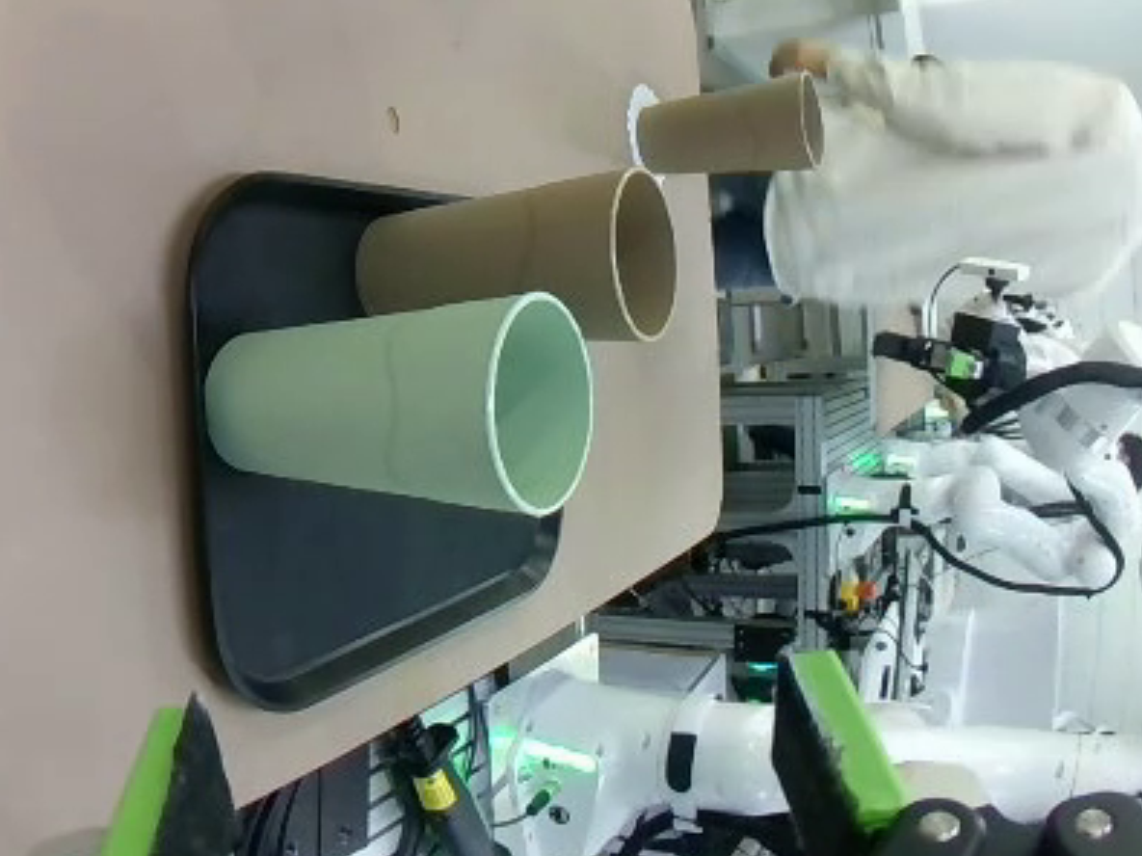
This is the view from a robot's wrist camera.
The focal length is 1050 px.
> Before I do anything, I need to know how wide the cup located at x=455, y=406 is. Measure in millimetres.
72 mm
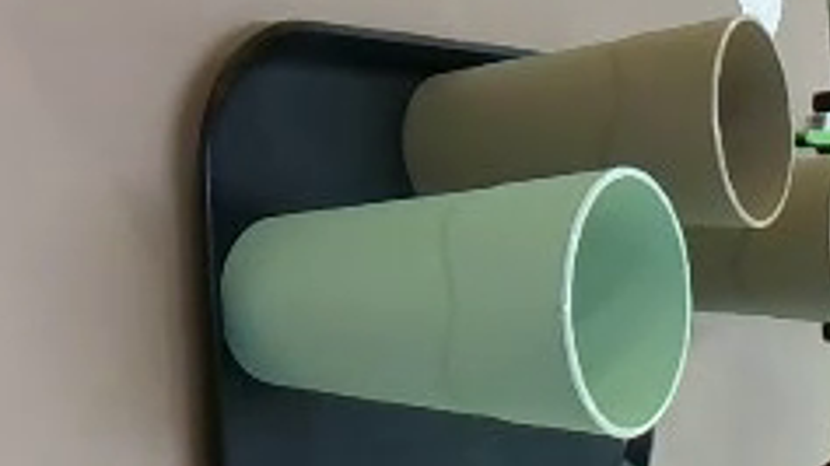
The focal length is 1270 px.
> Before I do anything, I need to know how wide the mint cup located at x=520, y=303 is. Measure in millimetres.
72 mm
